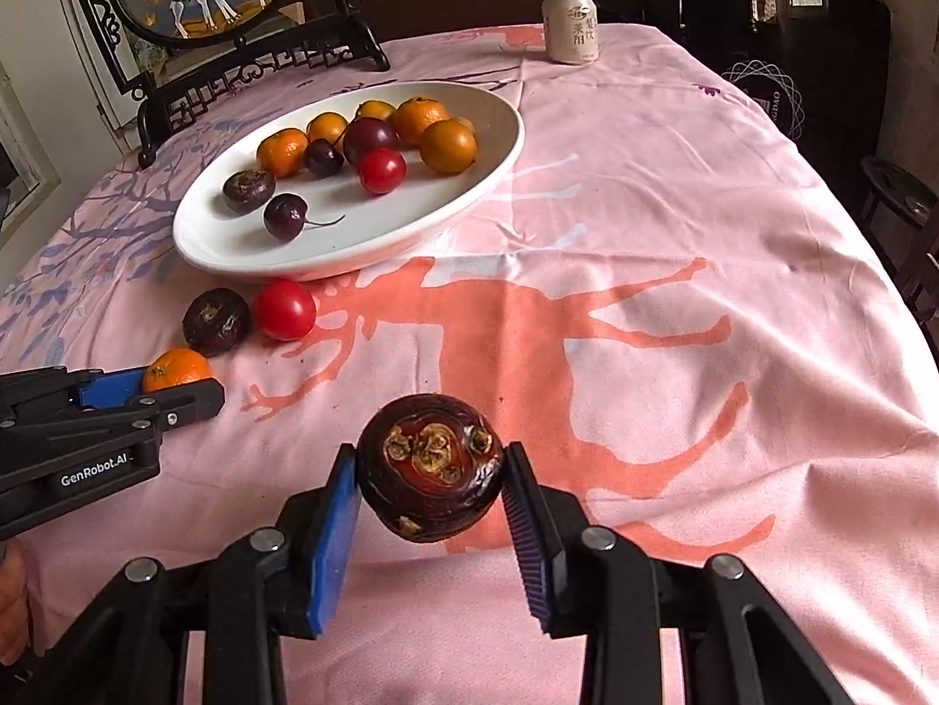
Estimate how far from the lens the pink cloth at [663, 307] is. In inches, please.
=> 7.3 inches
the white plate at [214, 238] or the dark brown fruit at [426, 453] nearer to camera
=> the dark brown fruit
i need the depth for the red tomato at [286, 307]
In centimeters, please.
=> 20.7 centimeters
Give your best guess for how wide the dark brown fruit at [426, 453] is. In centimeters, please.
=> 3.8 centimeters
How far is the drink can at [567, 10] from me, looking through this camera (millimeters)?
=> 378 millimeters
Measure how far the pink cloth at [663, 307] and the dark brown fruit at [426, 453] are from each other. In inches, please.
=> 5.5 inches
